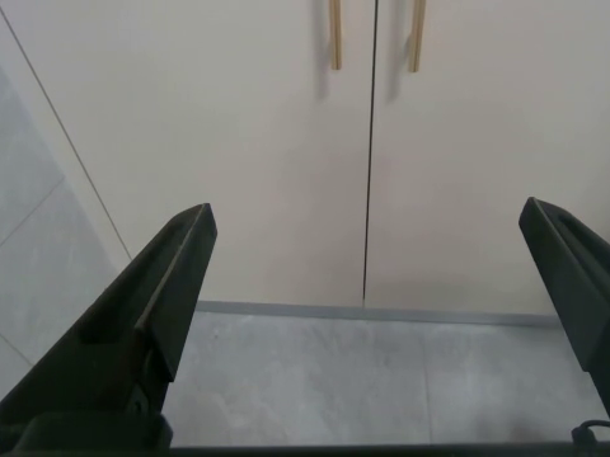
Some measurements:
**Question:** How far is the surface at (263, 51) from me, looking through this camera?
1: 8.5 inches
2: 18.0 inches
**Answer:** 2

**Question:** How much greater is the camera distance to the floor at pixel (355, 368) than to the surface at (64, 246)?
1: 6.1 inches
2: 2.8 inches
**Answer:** 1

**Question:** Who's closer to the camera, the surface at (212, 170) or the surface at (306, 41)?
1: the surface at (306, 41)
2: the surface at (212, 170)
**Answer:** 1

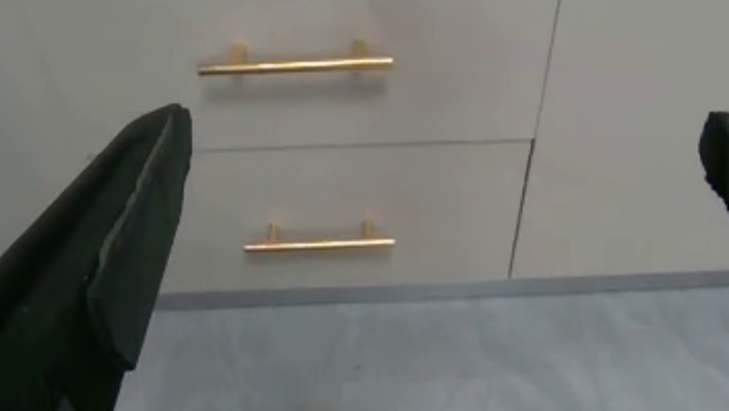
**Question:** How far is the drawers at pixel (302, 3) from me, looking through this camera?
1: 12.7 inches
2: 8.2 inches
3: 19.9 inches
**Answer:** 3

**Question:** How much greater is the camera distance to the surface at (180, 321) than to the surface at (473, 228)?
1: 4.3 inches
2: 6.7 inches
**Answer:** 1

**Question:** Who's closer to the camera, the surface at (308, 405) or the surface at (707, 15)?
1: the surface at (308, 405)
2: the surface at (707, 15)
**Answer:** 2

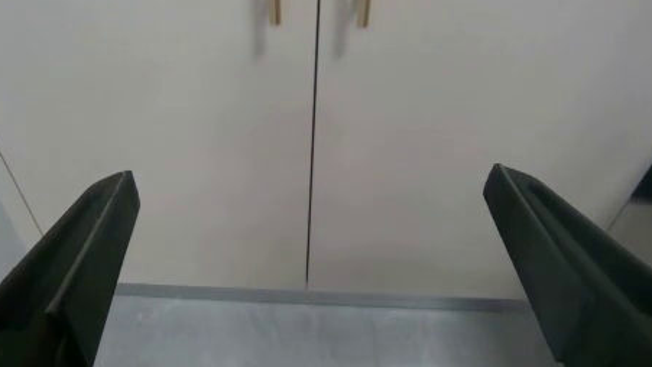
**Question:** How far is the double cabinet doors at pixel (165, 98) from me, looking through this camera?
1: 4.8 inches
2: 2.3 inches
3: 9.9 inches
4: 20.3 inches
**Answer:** 4

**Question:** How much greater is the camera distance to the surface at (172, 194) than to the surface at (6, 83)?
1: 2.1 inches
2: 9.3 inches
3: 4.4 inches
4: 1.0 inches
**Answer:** 3

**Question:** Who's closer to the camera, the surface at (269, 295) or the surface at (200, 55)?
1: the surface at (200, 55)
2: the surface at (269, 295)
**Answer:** 1

